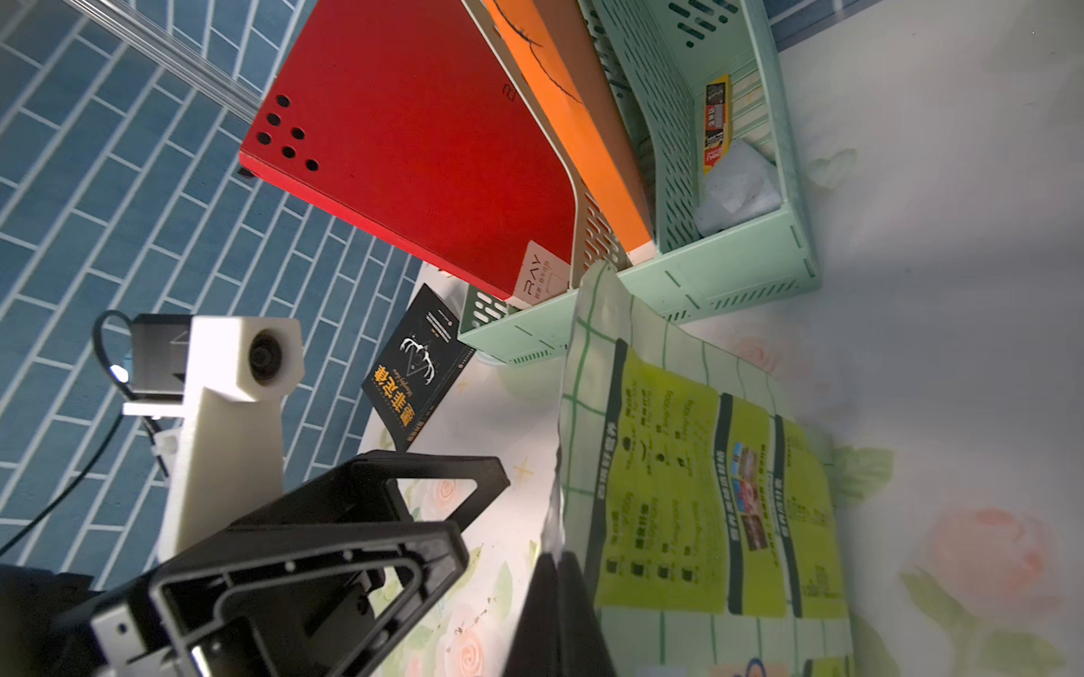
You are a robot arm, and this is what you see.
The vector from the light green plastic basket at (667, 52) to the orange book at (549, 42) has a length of 11.5 inches.
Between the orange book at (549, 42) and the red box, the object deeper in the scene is the red box.
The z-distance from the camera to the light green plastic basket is 15.2 inches.
